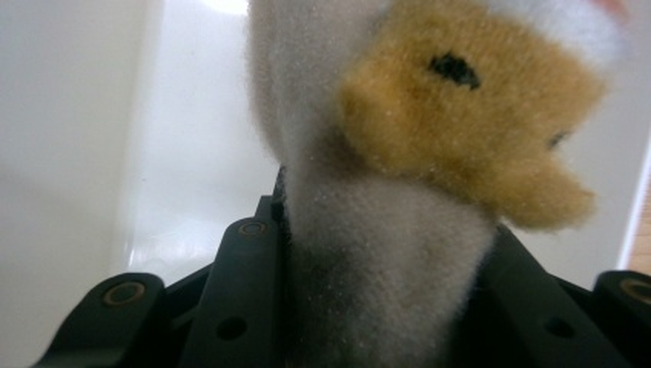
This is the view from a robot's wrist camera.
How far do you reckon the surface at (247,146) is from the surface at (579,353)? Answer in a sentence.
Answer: In the real scene, the surface at (247,146) and the surface at (579,353) are separated by 14.9 cm, point to point.
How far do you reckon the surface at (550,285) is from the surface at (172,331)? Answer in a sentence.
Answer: In the real scene, the surface at (550,285) and the surface at (172,331) are separated by 7.2 cm, point to point.
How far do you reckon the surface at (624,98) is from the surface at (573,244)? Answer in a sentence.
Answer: In the real scene, the surface at (624,98) and the surface at (573,244) are separated by 11.5 cm, point to point.
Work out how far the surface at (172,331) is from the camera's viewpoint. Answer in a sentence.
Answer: In this image, the depth of the surface at (172,331) is roughly 6.3 cm.
